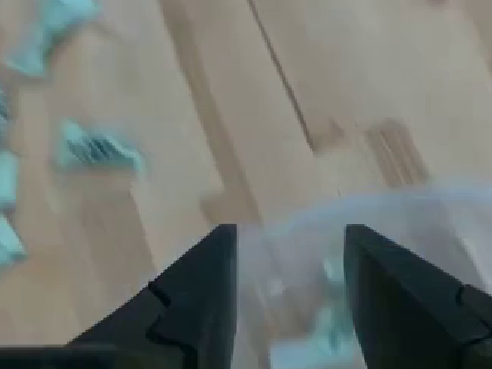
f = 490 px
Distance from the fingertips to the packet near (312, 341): 4.3 inches.
